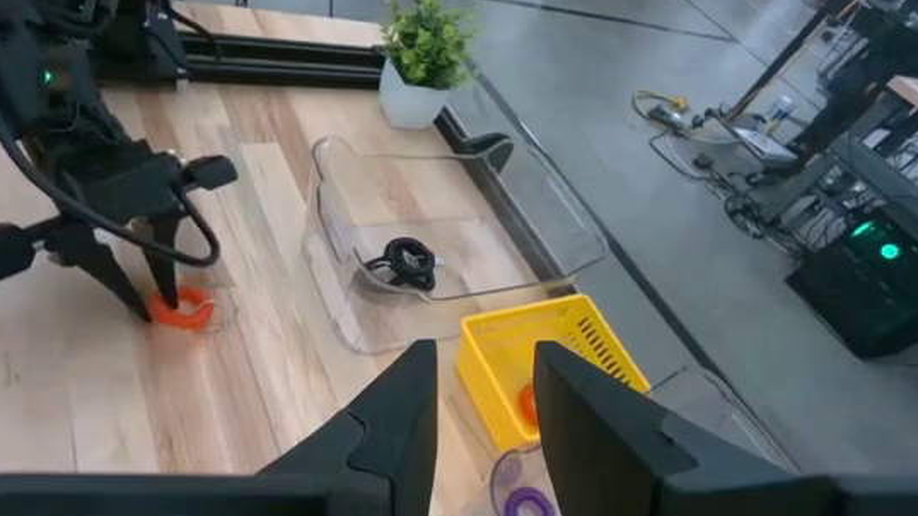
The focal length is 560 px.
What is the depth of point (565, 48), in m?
3.54
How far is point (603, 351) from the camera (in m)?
0.52
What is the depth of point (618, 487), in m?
0.07
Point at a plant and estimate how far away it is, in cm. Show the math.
Pixel: (425, 33)
Endpoints: (387, 27), (469, 43)
Size in the image = √((469 − 387)² + (43 − 27)²) = 84 px
True size ≈ 9.7 cm
Depth = focal length × true size / size in the image = 560 × 9.7 / 84 = 64.7 cm
